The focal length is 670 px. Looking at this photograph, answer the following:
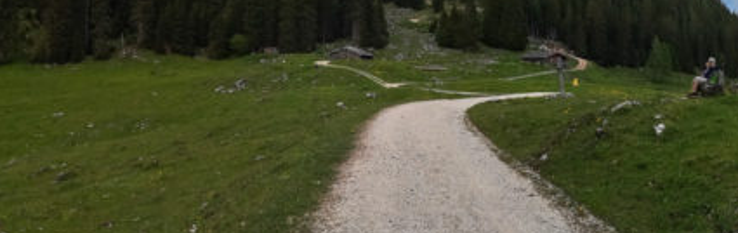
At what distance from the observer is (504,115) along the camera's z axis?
37.8 metres

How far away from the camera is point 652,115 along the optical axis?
86.6 ft

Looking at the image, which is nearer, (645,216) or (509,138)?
(645,216)

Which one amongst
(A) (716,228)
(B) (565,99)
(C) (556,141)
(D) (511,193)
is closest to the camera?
(A) (716,228)

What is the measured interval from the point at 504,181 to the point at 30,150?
45.2 m

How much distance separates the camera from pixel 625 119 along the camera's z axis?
88.2ft

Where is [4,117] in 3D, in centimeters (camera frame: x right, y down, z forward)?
(-3744, -5, 6846)

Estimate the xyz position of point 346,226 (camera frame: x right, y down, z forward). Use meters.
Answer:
(-0.64, 3.01, 18.99)

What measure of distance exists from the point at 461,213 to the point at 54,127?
53.1 meters

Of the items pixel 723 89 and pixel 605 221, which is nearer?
pixel 605 221

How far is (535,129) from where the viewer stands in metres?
32.1

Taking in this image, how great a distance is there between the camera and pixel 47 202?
96.5 ft

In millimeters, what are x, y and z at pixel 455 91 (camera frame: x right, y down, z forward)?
(8377, -2589, 65128)

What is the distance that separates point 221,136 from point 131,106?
30333 mm

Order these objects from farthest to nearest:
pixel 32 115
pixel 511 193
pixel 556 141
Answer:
pixel 32 115, pixel 556 141, pixel 511 193

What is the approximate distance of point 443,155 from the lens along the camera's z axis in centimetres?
2865

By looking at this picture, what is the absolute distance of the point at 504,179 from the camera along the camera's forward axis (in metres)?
24.5

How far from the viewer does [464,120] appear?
1573 inches

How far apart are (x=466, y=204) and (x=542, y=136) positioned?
34.3ft

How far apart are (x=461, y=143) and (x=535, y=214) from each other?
11.7m

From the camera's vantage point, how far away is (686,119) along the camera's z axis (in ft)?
83.0

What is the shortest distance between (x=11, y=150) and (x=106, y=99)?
18.7 meters

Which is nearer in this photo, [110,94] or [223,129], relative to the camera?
[223,129]
